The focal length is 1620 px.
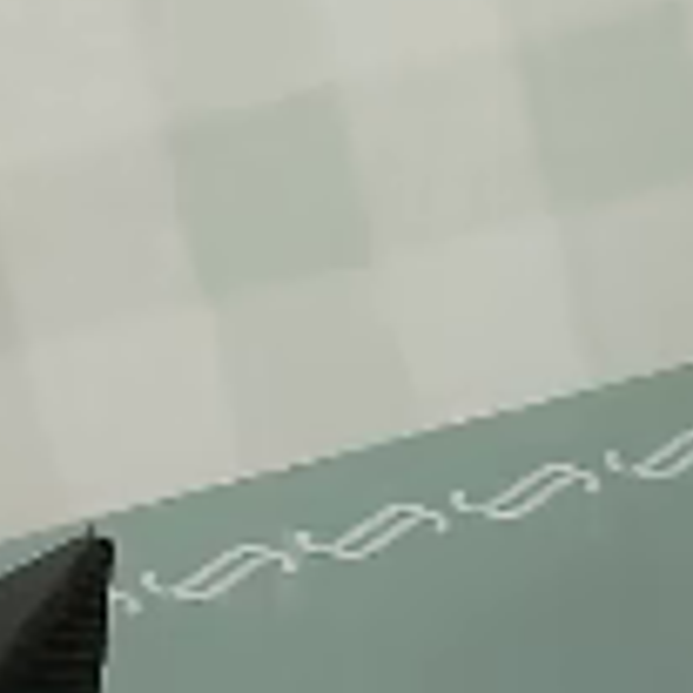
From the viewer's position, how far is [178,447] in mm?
350

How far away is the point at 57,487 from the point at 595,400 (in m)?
0.12

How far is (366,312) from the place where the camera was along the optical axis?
34.8cm

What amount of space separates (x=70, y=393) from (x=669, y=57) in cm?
14.7

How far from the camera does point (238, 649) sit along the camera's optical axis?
0.35 metres

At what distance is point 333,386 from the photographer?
349 mm

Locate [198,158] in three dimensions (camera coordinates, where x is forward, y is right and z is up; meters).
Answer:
(0.346, -0.031, 0.040)

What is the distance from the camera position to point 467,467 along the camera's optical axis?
349 mm

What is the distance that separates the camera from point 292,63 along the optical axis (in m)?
0.34

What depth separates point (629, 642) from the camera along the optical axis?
351 millimetres

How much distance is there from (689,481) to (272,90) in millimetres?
123

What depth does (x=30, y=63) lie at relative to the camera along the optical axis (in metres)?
0.35

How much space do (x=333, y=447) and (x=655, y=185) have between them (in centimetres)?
9.0

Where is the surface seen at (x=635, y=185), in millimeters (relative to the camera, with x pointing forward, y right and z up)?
(346, 62, 35)

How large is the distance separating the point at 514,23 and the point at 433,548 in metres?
0.11

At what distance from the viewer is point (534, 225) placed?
34.6 centimetres

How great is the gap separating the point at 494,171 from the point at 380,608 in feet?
0.32

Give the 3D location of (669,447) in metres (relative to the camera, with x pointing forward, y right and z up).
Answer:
(0.349, 0.070, -0.022)
